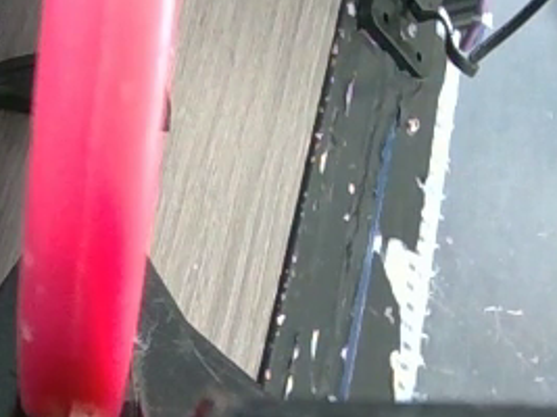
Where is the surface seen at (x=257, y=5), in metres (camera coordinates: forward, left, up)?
(0.443, 0.011, 0.100)

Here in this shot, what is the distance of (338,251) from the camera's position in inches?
18.89

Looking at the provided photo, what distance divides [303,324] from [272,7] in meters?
0.16

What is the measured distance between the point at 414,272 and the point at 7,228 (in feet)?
0.96

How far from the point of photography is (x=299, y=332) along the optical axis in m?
0.45

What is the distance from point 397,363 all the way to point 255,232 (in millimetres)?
138

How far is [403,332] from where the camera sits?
526 millimetres

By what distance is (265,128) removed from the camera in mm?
439

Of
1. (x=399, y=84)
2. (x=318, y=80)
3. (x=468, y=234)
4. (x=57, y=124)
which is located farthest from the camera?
(x=468, y=234)

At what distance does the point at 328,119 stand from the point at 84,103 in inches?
16.68

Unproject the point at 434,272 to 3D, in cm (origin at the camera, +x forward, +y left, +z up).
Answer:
(56.3, -8.9, -3.7)

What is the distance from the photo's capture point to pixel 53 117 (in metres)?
0.06

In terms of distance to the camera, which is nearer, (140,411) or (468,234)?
(140,411)

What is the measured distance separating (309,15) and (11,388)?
0.42 meters

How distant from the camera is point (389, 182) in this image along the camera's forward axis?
1.735 ft

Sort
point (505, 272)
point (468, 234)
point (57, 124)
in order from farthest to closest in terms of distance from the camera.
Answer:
point (505, 272) → point (468, 234) → point (57, 124)

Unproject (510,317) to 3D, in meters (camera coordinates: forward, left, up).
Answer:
(0.647, -0.149, -0.072)

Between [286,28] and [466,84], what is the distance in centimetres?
20.1

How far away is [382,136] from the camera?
0.53 m

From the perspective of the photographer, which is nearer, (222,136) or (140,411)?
(140,411)

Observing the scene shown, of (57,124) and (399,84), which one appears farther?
(399,84)

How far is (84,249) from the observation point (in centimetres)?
6.6

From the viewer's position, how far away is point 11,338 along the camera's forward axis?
0.10m
